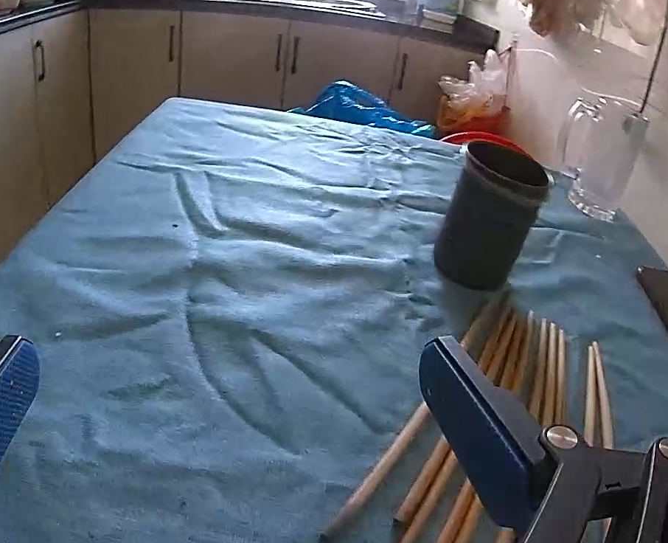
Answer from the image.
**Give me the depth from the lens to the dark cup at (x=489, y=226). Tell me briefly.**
0.338 m from the camera.

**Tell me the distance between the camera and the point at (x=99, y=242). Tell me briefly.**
Somewhere near 0.313 m.

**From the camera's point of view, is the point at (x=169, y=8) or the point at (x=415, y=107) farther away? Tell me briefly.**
the point at (x=415, y=107)

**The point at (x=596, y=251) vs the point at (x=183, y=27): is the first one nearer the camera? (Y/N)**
Y

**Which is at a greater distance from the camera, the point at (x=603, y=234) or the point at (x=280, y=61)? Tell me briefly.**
I think the point at (x=280, y=61).

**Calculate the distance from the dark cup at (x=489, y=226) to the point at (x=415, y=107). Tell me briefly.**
~1.268 m

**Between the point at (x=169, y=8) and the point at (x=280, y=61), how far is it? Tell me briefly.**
0.422 m or so.

